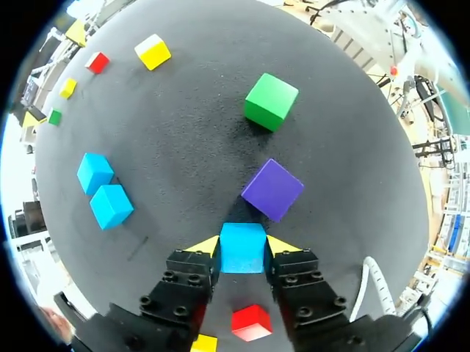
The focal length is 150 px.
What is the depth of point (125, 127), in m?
0.122
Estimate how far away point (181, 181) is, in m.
0.123
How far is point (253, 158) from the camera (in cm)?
12.4
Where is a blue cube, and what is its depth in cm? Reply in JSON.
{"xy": [241, 247], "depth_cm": 9.5}
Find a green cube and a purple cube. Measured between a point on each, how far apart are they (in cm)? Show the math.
Green cube: pixel (271, 100), depth ≈ 9.5 cm
Purple cube: pixel (272, 191), depth ≈ 9.4 cm
Gap in the image plane ≈ 6.1 cm
Depth gap = 9.5 - 9.4 = 0.1 cm
Straight-line distance = sqrt(gap in the image plane^2 + depth gap^2) = sqrt(6.1^2 + 0.1^2) = 6.1 cm
